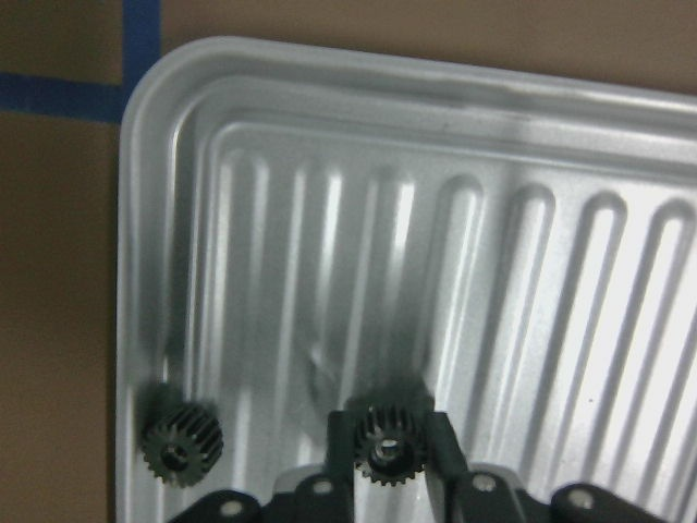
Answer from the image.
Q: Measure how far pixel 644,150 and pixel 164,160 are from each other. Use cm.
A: 13.1 centimetres
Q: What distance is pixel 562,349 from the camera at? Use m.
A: 0.154 metres
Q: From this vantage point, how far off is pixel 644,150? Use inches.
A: 5.5 inches
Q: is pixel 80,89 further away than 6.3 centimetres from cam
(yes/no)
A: yes
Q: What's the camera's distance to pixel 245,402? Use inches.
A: 6.3 inches
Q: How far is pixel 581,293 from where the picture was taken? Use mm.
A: 149 millimetres
